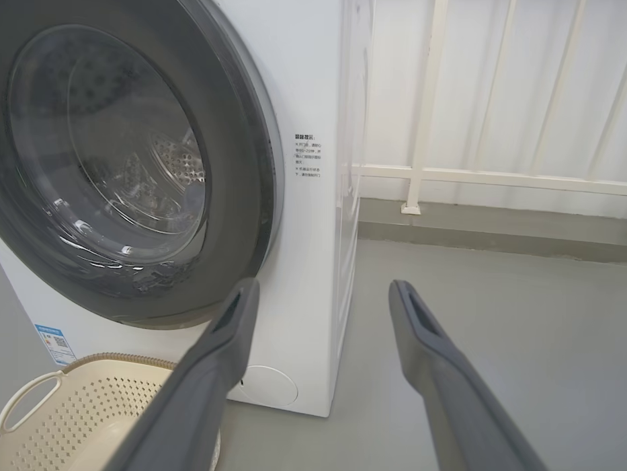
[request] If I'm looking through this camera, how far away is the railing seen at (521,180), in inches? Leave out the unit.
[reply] 45.3
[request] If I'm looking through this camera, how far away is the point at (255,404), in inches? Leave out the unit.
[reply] 23.1
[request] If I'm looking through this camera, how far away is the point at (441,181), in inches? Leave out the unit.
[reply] 50.8
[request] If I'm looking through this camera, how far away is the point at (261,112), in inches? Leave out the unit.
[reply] 12.7
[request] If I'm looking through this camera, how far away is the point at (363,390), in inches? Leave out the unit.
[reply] 25.3
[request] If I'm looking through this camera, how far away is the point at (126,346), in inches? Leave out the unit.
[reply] 22.7
